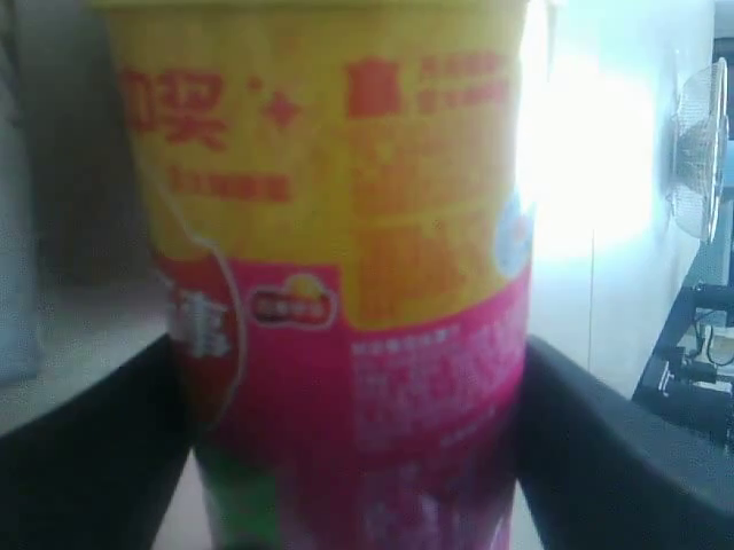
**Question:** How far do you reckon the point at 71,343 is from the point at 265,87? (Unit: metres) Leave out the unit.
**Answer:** 0.089

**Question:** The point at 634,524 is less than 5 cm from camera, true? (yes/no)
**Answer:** No

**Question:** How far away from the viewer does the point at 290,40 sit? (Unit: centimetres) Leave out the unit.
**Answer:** 6.6

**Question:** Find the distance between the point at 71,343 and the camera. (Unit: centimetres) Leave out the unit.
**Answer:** 12.6

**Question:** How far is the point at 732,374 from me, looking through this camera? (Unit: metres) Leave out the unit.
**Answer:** 1.102

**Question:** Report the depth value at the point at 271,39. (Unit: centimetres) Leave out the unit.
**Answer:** 6.6

